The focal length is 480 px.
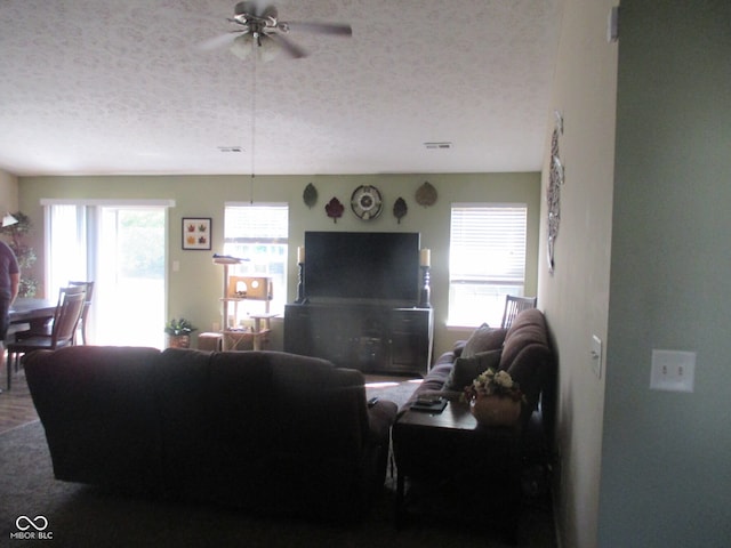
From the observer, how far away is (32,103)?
14.8 feet

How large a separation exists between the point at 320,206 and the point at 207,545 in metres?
4.56

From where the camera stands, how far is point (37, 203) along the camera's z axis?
700 cm

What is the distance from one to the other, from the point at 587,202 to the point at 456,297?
4.27 meters

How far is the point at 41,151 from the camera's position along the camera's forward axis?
5.94 m

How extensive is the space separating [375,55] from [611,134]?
7.94 feet

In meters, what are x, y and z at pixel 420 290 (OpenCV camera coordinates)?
(0.67, 0.20, 5.79)

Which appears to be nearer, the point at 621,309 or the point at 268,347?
the point at 621,309

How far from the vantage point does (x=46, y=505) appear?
2.54 meters

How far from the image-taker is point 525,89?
3740 millimetres

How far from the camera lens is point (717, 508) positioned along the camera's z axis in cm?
126

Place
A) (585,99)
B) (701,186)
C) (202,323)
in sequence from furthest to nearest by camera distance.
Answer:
(202,323), (585,99), (701,186)

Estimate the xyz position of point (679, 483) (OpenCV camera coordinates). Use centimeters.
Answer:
(83, 56, 128)

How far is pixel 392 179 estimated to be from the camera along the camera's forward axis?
19.7 feet

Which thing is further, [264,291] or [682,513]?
[264,291]

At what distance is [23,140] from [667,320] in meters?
6.65

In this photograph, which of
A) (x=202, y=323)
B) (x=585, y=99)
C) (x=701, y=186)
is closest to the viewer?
(x=701, y=186)

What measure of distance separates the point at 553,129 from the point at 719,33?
228 centimetres

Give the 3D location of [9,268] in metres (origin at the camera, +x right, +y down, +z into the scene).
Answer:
(-3.21, -0.05, 4.36)

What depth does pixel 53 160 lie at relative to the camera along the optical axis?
20.6ft

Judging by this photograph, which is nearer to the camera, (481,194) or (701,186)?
(701,186)

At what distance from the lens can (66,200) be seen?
688 cm

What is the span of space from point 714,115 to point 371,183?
497 cm
